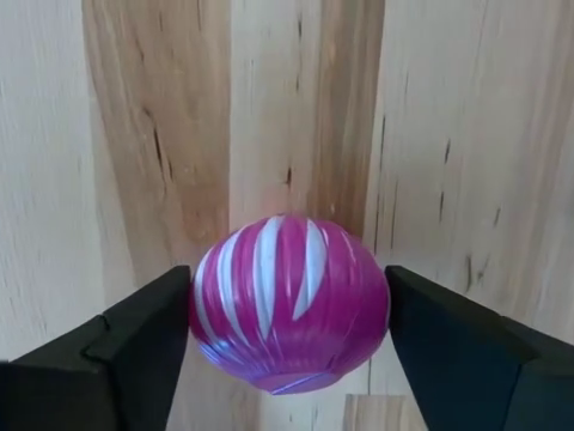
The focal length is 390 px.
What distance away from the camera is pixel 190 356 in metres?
0.139

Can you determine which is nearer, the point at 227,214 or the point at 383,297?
the point at 383,297

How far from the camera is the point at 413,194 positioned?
0.411ft

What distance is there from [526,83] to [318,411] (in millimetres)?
130

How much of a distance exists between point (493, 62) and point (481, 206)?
4.3 cm

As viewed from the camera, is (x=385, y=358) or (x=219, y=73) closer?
(x=219, y=73)

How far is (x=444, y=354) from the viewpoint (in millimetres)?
81

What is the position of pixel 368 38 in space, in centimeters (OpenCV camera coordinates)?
(2.3, -5.0, 11.2)

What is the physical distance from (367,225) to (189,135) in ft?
0.208

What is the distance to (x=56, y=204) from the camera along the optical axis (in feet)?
0.401

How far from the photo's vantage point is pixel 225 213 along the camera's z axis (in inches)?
4.93

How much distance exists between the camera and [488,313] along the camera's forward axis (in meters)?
0.080

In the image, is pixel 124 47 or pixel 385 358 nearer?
pixel 124 47

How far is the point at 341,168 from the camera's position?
122mm

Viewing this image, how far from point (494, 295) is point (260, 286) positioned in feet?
0.299

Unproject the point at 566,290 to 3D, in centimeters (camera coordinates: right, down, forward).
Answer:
(9.3, 2.5, 13.5)

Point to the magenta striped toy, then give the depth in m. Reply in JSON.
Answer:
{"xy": [288, 303], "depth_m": 0.085}

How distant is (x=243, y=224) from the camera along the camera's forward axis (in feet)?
0.414
